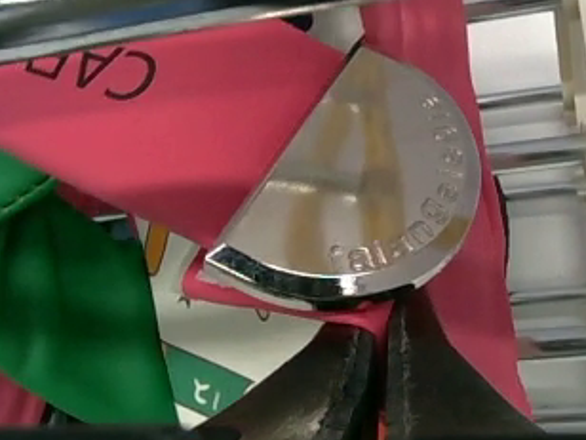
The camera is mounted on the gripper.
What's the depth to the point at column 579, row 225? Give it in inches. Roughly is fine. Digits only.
15
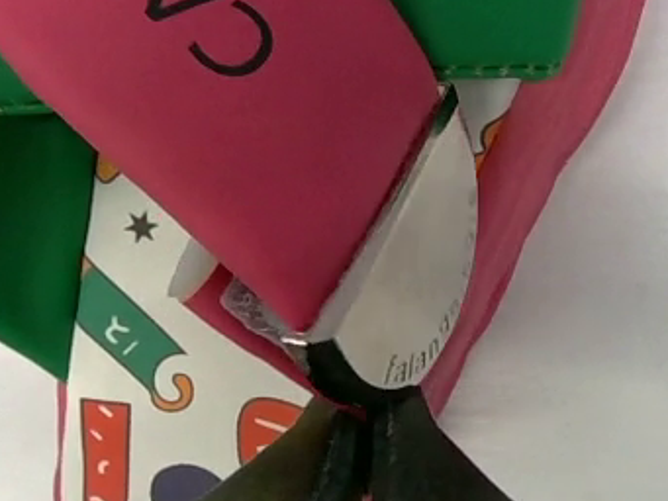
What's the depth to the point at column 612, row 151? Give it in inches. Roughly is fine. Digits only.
6
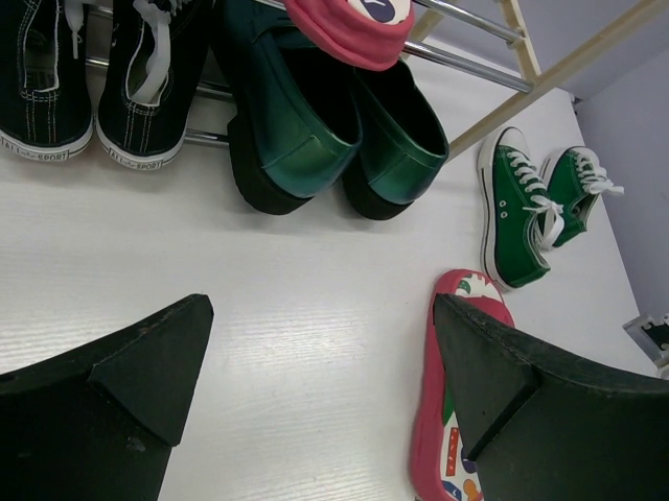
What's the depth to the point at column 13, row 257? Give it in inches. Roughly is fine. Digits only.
12
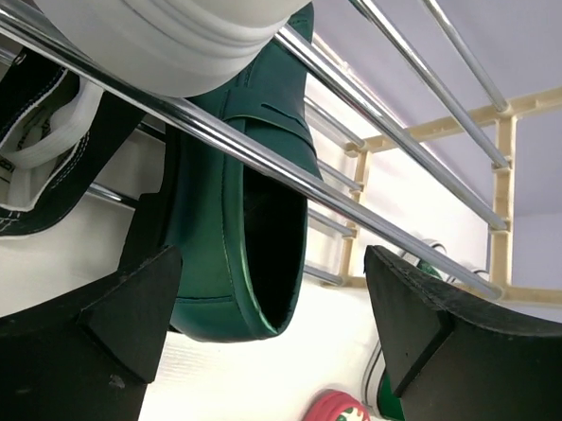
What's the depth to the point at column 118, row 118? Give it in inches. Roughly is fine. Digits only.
9
